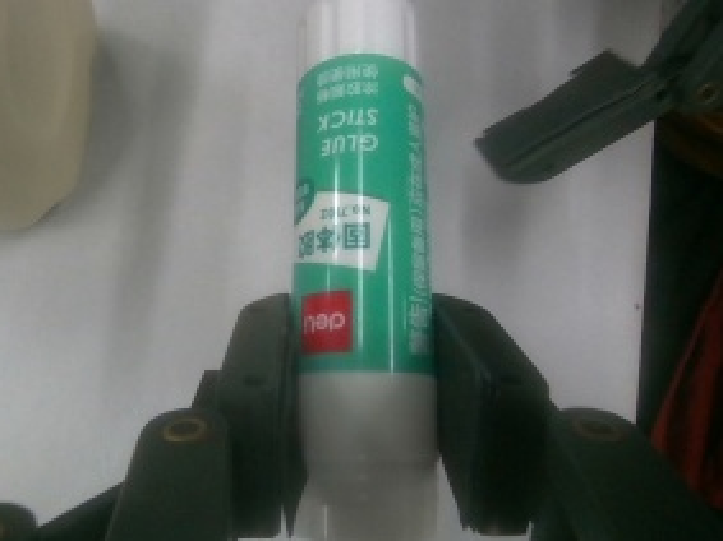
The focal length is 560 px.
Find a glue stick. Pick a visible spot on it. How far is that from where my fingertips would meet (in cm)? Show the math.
Where the fingertips would meet: at (354, 343), depth ≈ 11.4 cm
Glue stick: at (361, 299), depth ≈ 8.1 cm
Ahead = object depth - fingertip depth = 8.1 - 11.4 = -3.3 cm
Right of the fingertips ≈ -0.2 cm
Down from the fingertips ≈ -0.8 cm
Distance = sqrt(ahead^2 + right^2 + down^2) = sqrt((-3.3)^2 + (-0.2)^2 + (-0.8)^2) = 3.4 cm
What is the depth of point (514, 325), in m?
0.17
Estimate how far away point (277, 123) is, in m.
0.18
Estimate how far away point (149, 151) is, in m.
0.17
